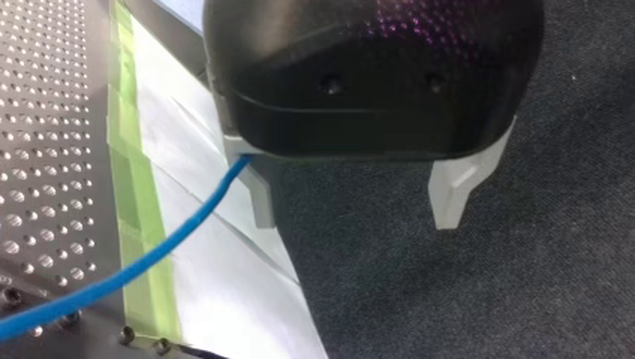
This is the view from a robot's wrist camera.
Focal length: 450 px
point <491, 264> depth	55.0 cm.
point <8, 109> depth	30.5 cm.
point <201, 186> depth	53.7 cm.
